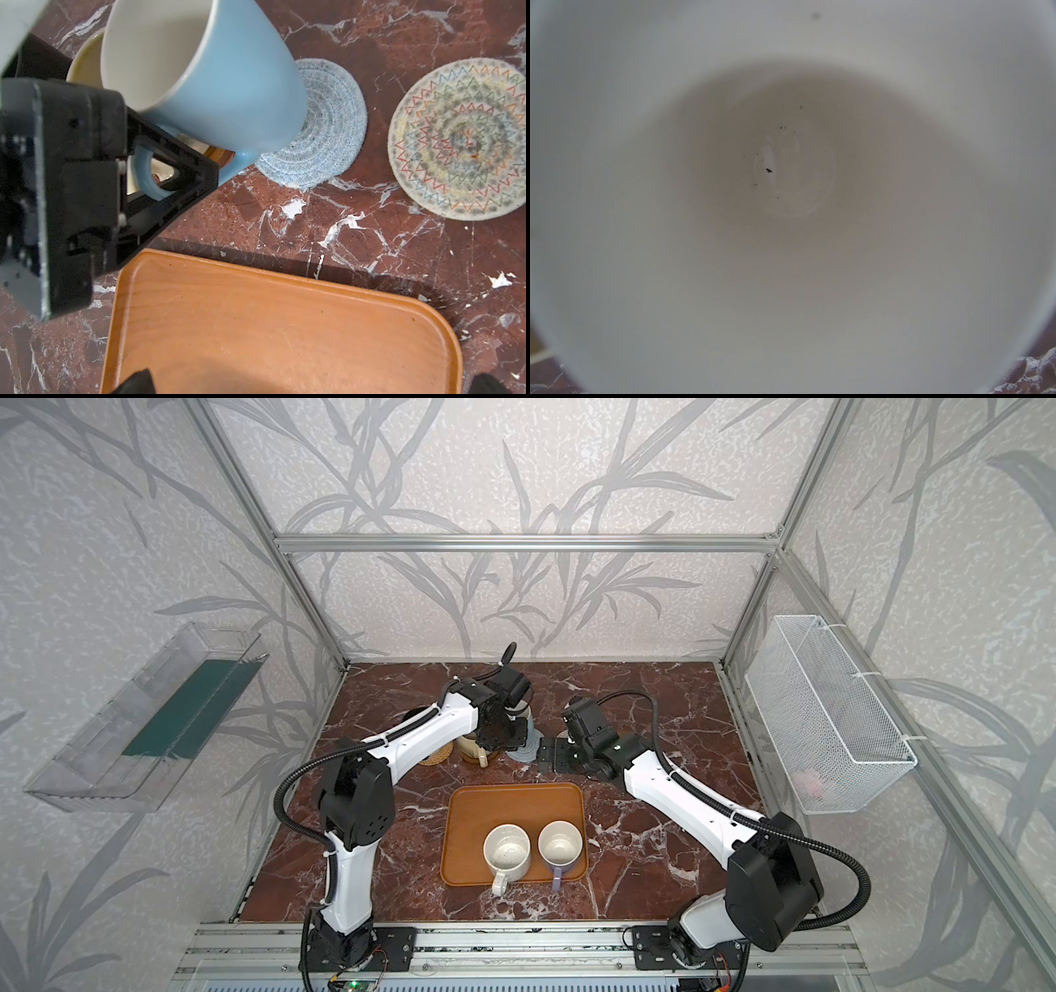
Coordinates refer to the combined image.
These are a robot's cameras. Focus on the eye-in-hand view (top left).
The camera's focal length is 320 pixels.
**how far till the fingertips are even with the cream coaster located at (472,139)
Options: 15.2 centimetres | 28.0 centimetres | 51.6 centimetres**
15.2 centimetres

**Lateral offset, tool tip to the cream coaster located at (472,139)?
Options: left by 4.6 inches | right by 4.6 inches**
right by 4.6 inches

